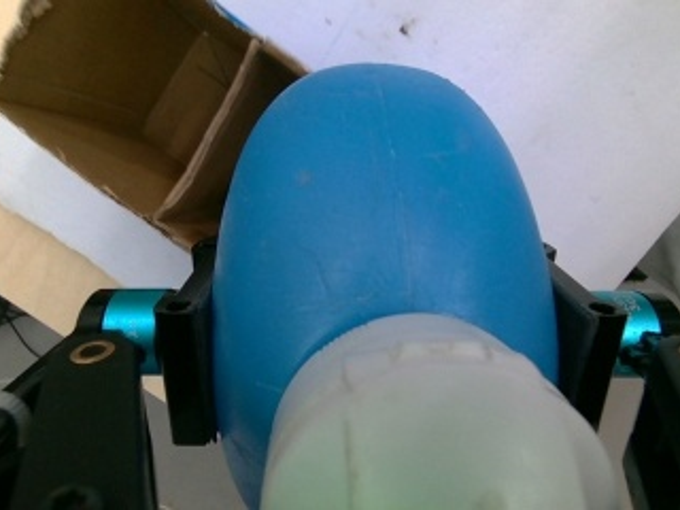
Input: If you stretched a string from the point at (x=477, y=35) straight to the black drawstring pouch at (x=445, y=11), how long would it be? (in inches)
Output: black drawstring pouch not found
Input: Is a blue bottle in the frame? Yes or no?
Output: yes
Input: Report the depth value at the point at (x=562, y=156). (in inches)
Output: 14.2 inches
Input: how far the point at (x=600, y=45) from the point at (x=73, y=120)
(in inches)
Output: 14.4 inches
